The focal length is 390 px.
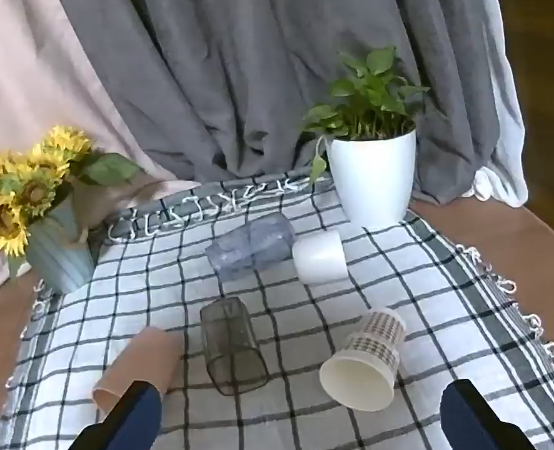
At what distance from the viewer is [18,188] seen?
473mm

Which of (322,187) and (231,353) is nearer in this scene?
(231,353)

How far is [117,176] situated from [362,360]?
513 mm

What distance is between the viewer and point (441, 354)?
375mm

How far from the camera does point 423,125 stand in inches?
24.23

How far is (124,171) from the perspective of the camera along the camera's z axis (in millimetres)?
635

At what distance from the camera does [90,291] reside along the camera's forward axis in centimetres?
61.3

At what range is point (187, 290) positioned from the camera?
0.561 metres

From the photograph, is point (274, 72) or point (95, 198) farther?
point (95, 198)

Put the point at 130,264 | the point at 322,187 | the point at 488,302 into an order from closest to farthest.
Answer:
the point at 488,302, the point at 130,264, the point at 322,187

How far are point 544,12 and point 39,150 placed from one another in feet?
2.633

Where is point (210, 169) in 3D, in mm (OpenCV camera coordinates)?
(-127, -108, 725)

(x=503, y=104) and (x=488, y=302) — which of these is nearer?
(x=488, y=302)

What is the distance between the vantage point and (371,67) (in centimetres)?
53.6

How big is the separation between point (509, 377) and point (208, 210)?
0.582 m

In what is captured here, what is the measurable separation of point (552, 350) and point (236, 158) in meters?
0.603

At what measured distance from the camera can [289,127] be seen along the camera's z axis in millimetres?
669

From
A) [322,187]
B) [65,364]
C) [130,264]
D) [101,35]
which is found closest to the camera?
[65,364]

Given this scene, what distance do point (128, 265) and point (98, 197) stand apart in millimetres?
157

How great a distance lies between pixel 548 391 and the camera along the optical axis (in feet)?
0.967

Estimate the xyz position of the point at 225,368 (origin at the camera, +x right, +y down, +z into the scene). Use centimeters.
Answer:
(-6.1, 16.4, 42.1)

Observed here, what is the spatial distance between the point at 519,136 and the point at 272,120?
16.65 inches

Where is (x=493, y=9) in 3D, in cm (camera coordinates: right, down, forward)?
(33.8, -36.8, 48.5)
